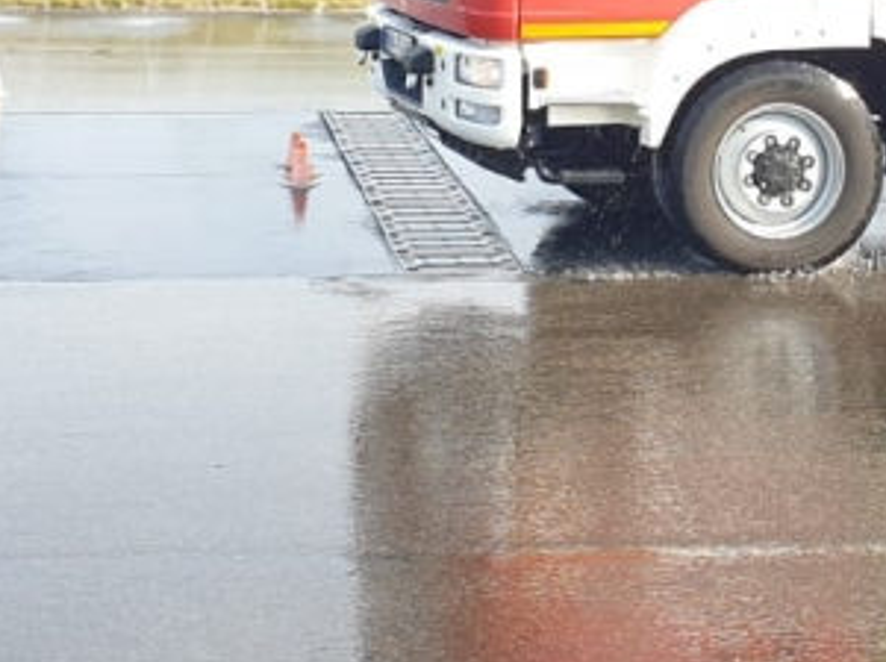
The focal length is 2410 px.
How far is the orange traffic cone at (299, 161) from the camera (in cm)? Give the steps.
Opposite edges: (291, 131), (306, 192)
True span: about 32.3 cm
Span in the image = sqrt((306 - 291)^2 + (192 - 131)^2) = 63 px
Distance from the camera = focal length * true span / span in the image = 2410 * 32.3 / 63 = 1235.6 cm
